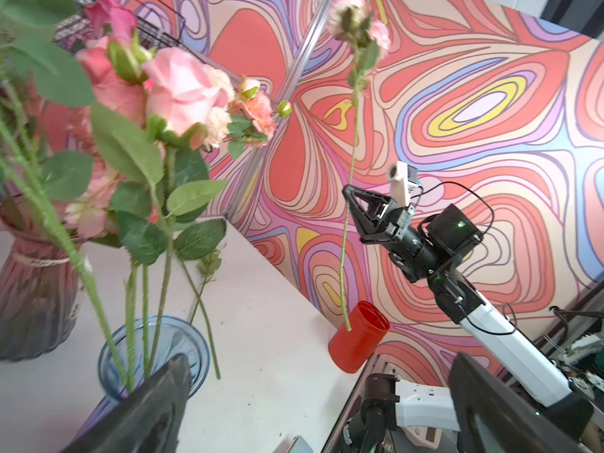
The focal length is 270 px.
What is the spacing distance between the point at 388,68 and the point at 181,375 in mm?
881

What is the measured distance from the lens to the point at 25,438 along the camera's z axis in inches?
14.26

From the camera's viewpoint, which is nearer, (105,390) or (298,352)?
(105,390)

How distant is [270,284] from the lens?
33.62 inches

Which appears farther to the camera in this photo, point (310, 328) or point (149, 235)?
point (310, 328)

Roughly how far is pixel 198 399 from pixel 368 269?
21.71 inches

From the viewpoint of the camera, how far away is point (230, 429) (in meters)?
0.476

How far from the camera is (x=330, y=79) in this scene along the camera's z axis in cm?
85.9

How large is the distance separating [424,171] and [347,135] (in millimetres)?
266

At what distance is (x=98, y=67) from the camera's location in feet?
0.716

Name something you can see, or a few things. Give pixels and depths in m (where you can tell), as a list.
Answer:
- red cup [357,343]: 0.690 m
- blue-and-purple glass vase [168,347]

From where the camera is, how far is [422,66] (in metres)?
0.715

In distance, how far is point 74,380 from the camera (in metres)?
0.430

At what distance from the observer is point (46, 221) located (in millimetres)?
191

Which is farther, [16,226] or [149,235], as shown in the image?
[16,226]

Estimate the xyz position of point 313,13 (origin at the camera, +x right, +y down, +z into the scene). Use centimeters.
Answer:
(4.1, -65.0, 84.5)

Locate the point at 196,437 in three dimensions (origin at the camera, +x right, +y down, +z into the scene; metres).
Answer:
(-0.164, 0.314, 0.444)

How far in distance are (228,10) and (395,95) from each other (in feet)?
1.621
